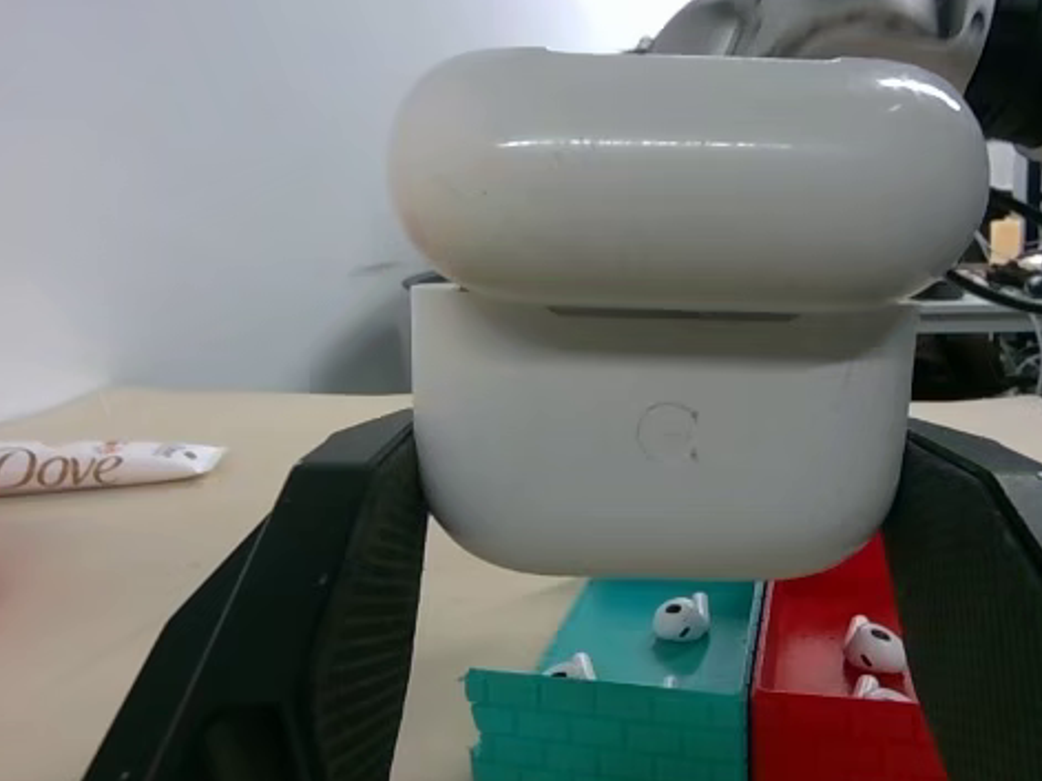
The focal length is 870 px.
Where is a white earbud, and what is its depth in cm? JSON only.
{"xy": [684, 620], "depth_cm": 30.6}
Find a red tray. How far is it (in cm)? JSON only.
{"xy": [850, 764], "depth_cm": 21.1}
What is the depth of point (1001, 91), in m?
0.266
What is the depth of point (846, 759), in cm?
21.1
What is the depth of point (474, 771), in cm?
23.6
